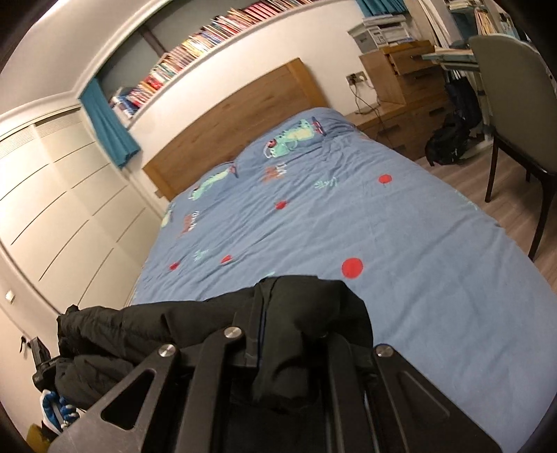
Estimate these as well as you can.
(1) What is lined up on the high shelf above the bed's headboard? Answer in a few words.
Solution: A row of books
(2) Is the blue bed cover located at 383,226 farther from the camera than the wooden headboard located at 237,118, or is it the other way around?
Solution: The wooden headboard
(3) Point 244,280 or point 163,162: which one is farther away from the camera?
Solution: Point 163,162
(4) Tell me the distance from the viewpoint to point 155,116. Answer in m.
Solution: 1.358 m
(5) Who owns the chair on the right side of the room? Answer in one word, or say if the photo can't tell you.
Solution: Can't tell
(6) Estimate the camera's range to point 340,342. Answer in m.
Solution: 0.078 m
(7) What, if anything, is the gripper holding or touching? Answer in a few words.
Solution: A black garment
